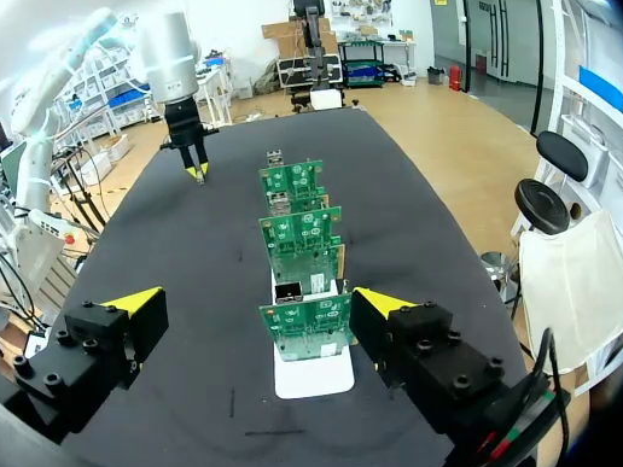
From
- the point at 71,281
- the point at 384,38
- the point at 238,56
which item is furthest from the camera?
the point at 384,38

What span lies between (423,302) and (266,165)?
41.7 centimetres

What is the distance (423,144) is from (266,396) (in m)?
2.319

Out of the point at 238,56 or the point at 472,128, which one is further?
the point at 238,56

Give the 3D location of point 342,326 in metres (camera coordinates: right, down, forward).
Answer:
(0.024, 0.067, 0.174)

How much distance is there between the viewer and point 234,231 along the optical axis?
0.401 m

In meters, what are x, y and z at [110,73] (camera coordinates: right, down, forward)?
(-3.255, -2.631, 2.592)

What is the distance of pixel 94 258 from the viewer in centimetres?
36.1

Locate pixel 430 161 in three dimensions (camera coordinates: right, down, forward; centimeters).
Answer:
(99.0, -54.9, 186.2)

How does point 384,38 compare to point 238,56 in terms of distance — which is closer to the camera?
point 238,56

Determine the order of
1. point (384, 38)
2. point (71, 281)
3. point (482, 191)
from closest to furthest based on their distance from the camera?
1. point (71, 281)
2. point (482, 191)
3. point (384, 38)

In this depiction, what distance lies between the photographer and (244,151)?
59.7 cm

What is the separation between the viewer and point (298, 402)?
219 mm

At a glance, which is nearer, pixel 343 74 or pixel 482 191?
pixel 482 191

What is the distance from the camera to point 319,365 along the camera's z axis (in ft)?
0.797

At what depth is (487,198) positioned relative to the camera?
1.513 metres

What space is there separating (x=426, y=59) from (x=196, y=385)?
5109mm

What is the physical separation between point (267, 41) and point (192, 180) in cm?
346.6

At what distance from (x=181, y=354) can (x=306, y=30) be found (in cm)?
239.5

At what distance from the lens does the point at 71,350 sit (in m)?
0.042

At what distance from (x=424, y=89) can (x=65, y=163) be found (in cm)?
438.4

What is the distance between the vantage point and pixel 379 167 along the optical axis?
0.498 m

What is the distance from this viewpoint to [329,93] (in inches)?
83.69
